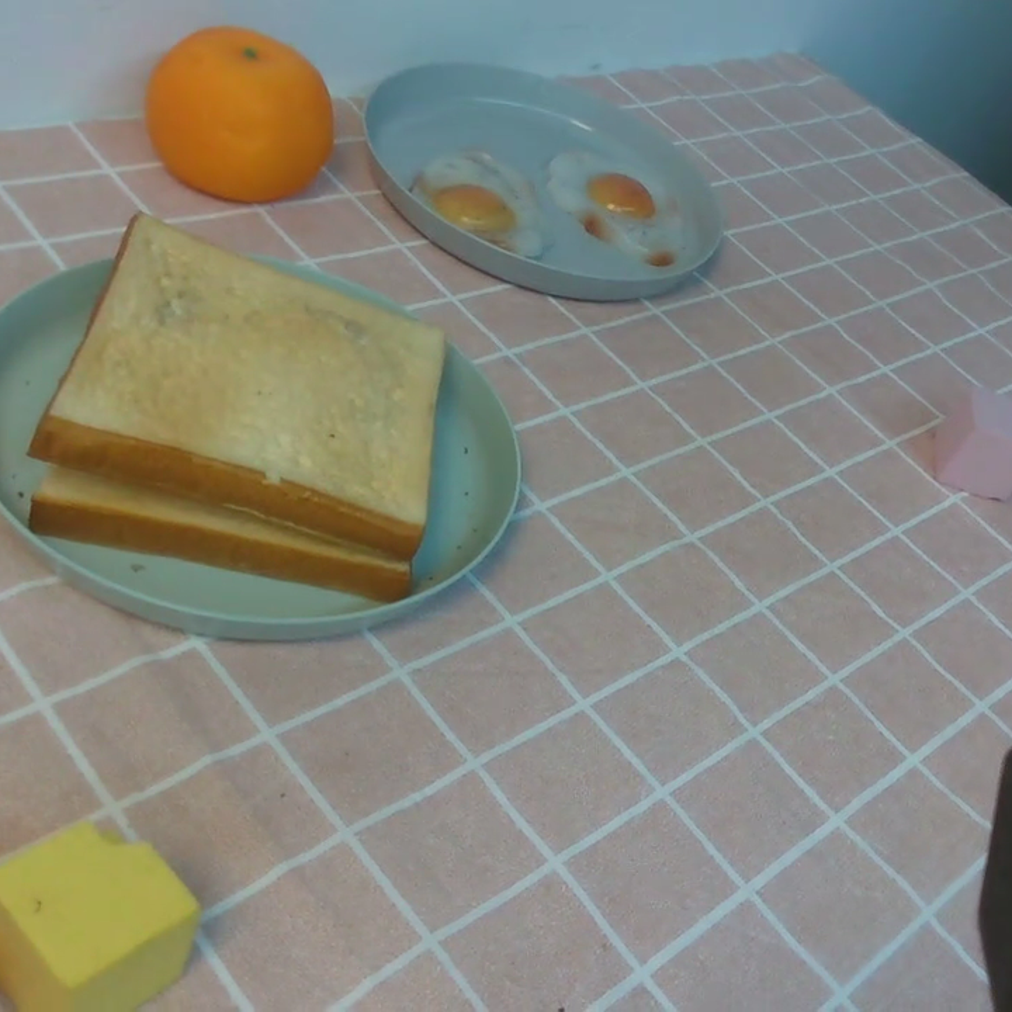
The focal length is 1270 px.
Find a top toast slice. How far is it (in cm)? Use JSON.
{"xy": [248, 391], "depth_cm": 45.5}
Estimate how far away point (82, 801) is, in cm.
36.7
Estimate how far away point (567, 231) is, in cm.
70.5
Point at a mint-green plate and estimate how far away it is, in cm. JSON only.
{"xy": [217, 602], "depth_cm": 43.5}
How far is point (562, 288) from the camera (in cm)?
65.9
